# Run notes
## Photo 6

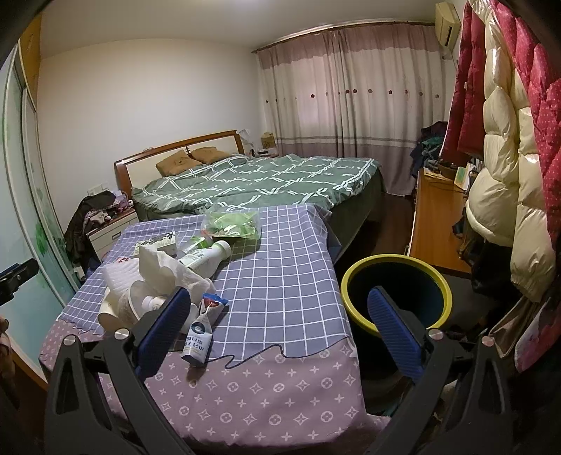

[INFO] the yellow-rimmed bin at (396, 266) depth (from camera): 0.44 metres
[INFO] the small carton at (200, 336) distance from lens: 0.24 metres
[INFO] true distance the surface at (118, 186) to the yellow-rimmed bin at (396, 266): 2.65 metres
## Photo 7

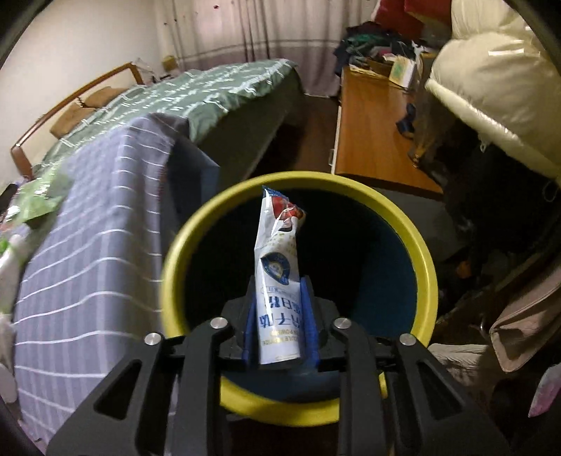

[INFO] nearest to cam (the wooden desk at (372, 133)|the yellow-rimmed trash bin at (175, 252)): the yellow-rimmed trash bin
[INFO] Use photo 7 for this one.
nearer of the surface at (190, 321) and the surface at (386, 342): the surface at (386, 342)
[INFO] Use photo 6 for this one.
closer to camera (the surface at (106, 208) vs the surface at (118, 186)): the surface at (106, 208)
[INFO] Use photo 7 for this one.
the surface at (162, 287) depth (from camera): 0.15 metres
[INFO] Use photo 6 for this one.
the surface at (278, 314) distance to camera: 0.29 metres
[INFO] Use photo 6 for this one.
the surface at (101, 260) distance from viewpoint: 1.54 metres
